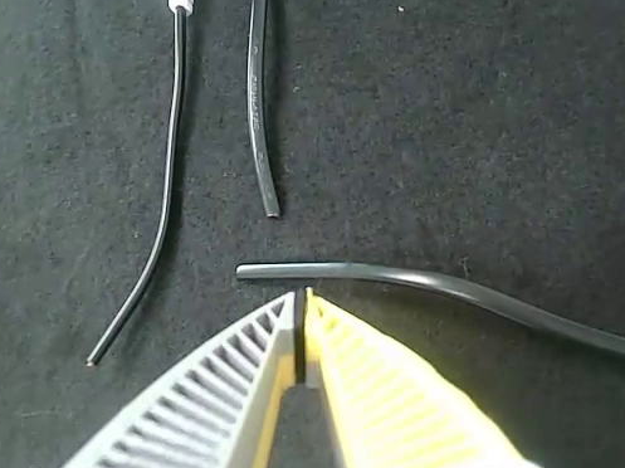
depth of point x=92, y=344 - 8 inches.
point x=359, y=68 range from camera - 7 inches.
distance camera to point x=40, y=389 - 8 inches.
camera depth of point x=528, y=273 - 6 inches.
